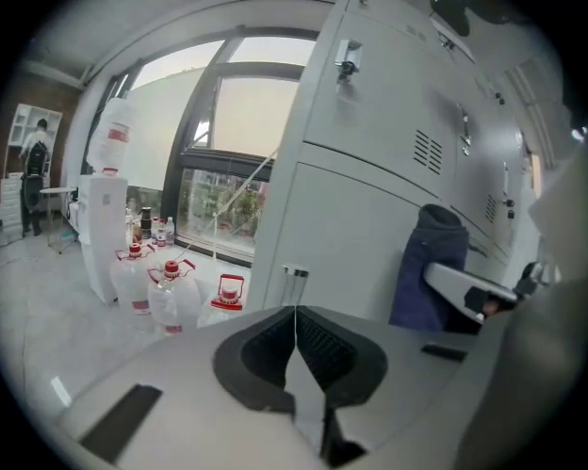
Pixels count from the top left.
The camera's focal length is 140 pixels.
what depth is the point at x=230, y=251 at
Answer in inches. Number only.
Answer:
38.3
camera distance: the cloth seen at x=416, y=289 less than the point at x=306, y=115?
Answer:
Yes
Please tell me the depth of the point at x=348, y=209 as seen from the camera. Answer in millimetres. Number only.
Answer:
174
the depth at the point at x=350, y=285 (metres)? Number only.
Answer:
0.196
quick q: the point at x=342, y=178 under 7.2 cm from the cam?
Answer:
No
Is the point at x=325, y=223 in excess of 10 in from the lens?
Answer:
No
